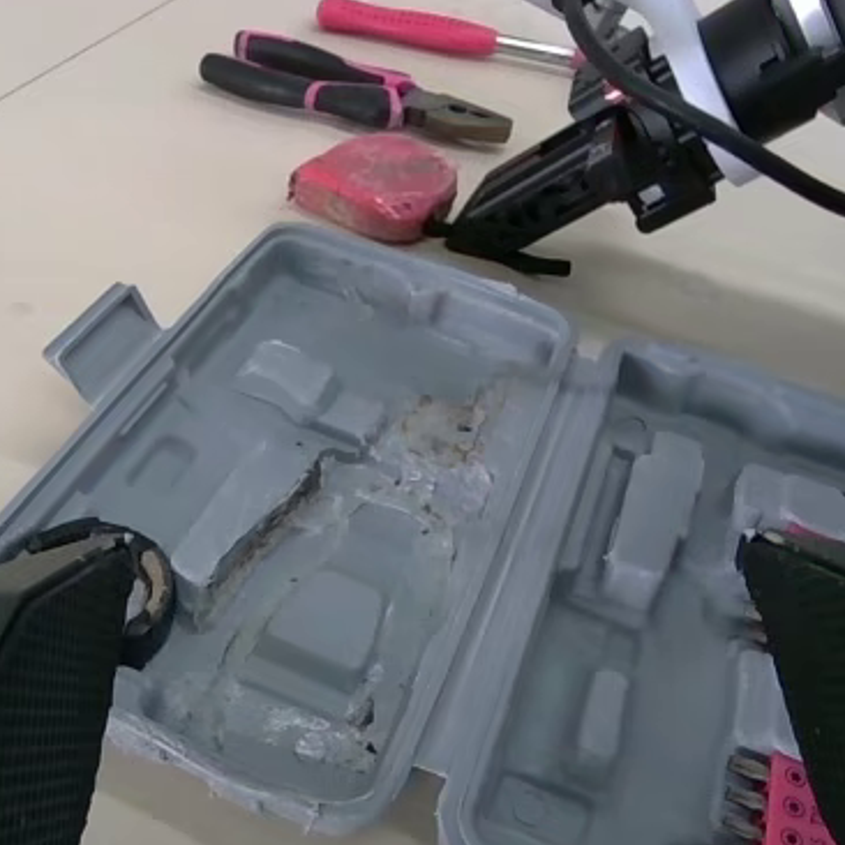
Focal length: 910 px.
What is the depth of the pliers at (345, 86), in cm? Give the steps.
Actual size: about 15.2 cm
Edges: (207, 55), (511, 123)
Size in the image = sqrt((511 - 207)^2 + (123 - 55)^2) = 312 px
Depth = focal length * actual size / size in the image = 910 * 15.2 / 312 = 44.3 cm
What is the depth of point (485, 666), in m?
0.212
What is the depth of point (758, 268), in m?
0.389
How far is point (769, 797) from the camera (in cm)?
20.0
